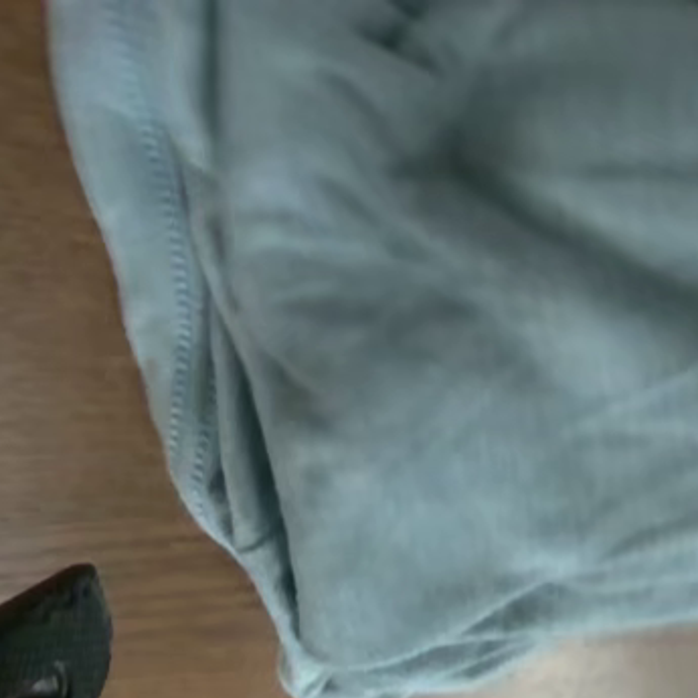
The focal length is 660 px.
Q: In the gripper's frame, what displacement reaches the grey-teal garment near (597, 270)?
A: right by 0.031 m, up by 0.035 m, forward by 0.044 m
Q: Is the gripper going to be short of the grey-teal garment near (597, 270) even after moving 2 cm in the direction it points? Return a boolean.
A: true
